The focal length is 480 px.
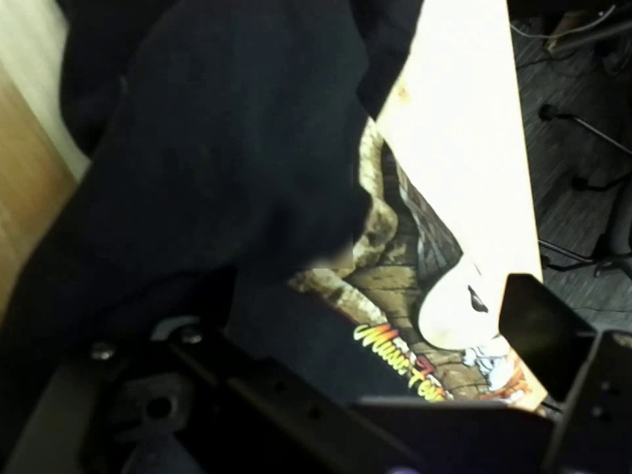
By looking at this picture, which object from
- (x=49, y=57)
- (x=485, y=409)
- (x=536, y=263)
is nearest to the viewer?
(x=485, y=409)

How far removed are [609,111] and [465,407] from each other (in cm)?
303.6

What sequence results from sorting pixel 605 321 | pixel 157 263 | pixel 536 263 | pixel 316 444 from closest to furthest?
pixel 316 444
pixel 157 263
pixel 536 263
pixel 605 321

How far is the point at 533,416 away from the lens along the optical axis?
0.096 meters

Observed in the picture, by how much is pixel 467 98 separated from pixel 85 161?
0.769ft

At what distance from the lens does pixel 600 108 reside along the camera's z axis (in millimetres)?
2578

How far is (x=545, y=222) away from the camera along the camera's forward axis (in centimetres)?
250.1

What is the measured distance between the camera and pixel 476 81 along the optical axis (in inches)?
12.46

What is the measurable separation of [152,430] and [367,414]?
0.051 m

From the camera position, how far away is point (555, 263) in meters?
2.516

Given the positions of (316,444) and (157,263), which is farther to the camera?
(157,263)

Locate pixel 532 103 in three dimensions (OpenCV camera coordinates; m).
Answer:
(0.954, -0.594, 2.211)

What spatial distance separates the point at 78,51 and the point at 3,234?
0.074 metres

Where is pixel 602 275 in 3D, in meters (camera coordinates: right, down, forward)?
(1.710, 0.231, 3.015)

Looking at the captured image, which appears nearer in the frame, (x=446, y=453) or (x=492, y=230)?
(x=446, y=453)

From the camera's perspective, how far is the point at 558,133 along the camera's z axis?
94.20 inches

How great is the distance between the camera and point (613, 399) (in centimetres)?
9.2

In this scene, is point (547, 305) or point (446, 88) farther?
point (446, 88)

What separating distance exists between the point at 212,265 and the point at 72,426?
75 millimetres

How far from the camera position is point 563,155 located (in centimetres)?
247.1

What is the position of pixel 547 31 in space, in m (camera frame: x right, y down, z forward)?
(0.992, -0.887, 2.153)

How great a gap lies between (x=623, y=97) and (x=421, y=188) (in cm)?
295.0

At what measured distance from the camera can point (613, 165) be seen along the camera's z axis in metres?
2.802
